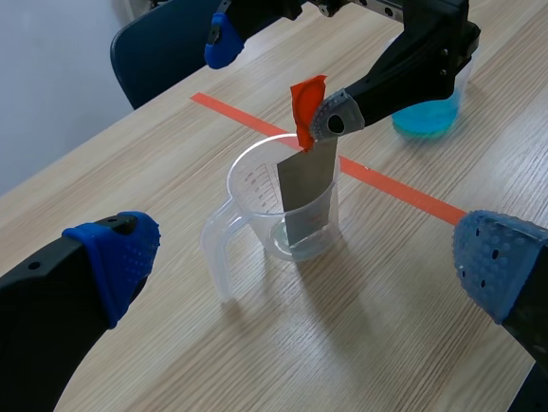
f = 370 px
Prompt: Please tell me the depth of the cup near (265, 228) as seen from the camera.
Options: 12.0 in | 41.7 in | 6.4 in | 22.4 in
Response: 12.0 in

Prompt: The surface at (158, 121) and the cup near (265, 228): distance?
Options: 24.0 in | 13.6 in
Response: 13.6 in

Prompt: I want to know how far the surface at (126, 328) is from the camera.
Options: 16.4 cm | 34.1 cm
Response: 34.1 cm

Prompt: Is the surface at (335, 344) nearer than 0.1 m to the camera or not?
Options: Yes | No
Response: No

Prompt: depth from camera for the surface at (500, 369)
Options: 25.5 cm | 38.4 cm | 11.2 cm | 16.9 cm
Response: 25.5 cm

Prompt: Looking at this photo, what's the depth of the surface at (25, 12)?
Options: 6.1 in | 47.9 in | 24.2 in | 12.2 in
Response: 47.9 in

